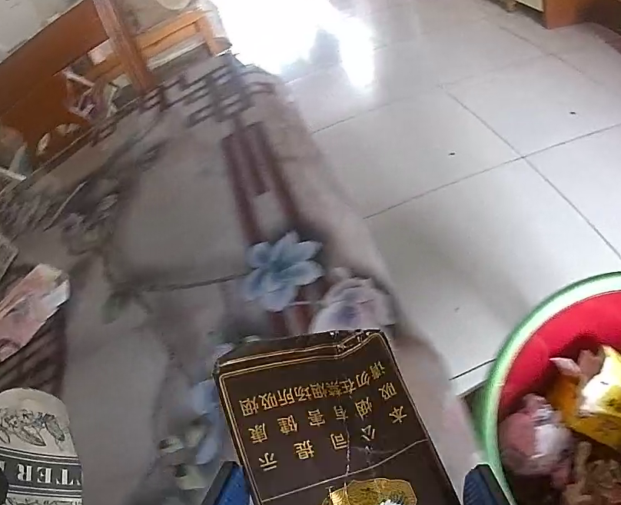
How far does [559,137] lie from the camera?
4.691 feet

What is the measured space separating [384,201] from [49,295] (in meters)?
1.19

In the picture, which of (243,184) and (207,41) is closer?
(243,184)

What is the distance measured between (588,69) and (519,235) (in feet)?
3.54

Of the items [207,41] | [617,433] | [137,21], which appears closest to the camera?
[617,433]

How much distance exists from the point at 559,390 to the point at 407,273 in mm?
879

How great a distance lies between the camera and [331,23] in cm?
274.6

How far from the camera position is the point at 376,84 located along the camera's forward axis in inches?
78.90

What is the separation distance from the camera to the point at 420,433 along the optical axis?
4.53 inches

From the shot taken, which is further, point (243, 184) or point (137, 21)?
point (137, 21)

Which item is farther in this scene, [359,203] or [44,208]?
[359,203]

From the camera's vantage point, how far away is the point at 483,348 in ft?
3.36

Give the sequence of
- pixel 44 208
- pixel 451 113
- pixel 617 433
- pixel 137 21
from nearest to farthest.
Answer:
pixel 617 433
pixel 44 208
pixel 451 113
pixel 137 21

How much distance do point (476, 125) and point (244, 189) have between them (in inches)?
55.58

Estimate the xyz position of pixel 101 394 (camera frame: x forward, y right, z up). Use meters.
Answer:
(0.305, -0.153, -0.094)

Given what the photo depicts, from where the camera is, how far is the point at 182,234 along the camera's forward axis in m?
0.39

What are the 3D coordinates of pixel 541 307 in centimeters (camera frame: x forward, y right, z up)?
(31.2, 16.6, -3.4)

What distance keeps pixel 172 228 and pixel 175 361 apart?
14.0 cm

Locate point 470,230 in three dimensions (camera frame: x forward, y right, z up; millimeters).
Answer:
(1269, 441, 71)

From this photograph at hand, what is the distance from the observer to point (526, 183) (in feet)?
4.37

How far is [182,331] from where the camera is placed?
0.31m

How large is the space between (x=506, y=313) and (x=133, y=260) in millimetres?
926

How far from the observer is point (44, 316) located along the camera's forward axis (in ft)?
1.19
